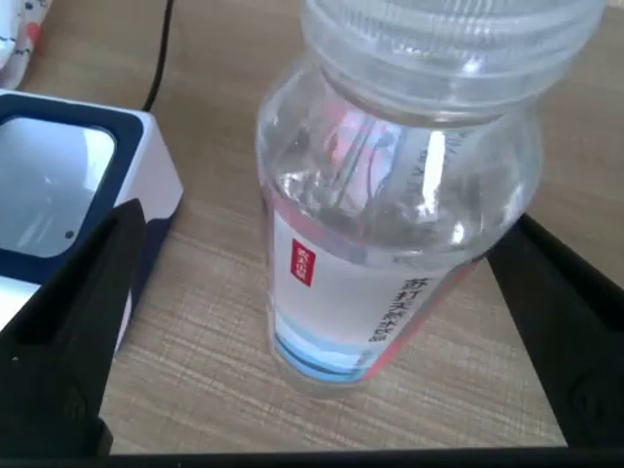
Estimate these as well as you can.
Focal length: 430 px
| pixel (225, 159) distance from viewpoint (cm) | 26 |
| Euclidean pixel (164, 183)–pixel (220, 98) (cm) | 10 |
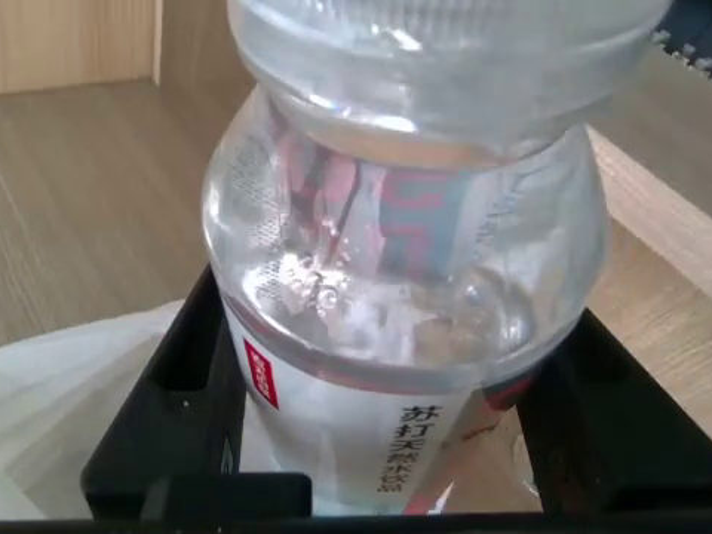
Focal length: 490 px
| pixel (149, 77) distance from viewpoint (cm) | 54 |
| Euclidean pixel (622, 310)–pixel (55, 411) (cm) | 39 |
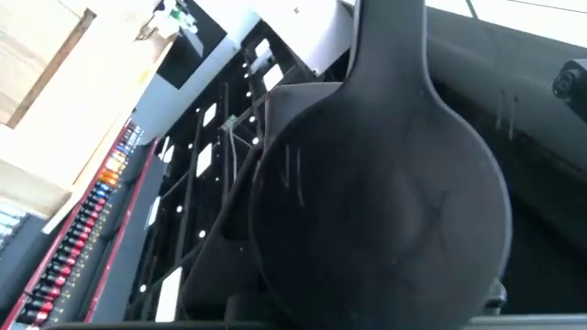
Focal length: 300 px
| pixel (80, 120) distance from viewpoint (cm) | 93 |
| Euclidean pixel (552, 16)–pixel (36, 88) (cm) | 283 |
